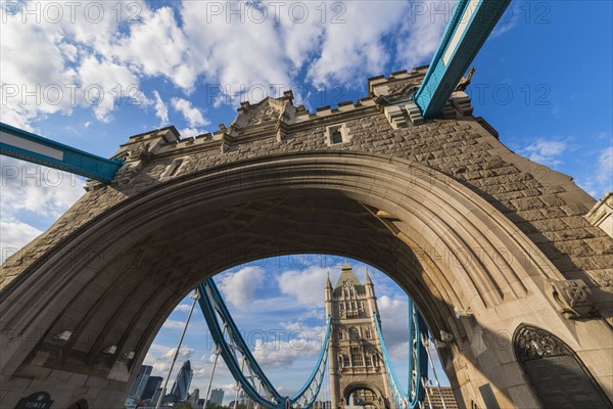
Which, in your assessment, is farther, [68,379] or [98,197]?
[98,197]

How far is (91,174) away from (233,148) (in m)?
4.80

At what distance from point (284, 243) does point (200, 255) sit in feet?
10.3

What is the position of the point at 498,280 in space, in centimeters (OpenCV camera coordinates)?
(321, 127, 450)

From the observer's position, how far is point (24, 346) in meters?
5.99

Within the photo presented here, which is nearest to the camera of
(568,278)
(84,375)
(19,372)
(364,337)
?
(568,278)

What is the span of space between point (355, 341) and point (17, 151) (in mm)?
64552

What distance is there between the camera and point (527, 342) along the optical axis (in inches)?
155

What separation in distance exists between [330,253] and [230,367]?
20.6 m

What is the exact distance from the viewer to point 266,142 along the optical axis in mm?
8773

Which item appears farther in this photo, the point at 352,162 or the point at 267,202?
the point at 267,202

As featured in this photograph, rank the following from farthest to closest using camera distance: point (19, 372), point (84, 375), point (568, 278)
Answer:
point (84, 375), point (19, 372), point (568, 278)

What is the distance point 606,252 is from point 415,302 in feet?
19.2

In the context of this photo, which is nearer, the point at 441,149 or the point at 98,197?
the point at 441,149

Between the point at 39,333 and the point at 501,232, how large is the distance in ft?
32.9

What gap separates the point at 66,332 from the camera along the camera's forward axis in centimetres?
729

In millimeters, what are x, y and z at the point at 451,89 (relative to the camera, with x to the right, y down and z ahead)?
(3645, -2898, 6770)

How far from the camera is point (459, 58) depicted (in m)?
6.07

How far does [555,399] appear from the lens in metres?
3.58

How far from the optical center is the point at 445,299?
6.65 m

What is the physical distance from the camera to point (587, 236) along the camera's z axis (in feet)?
14.4

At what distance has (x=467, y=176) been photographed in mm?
5840

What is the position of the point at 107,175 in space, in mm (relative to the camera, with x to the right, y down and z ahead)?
(-7008, -1027, 9469)
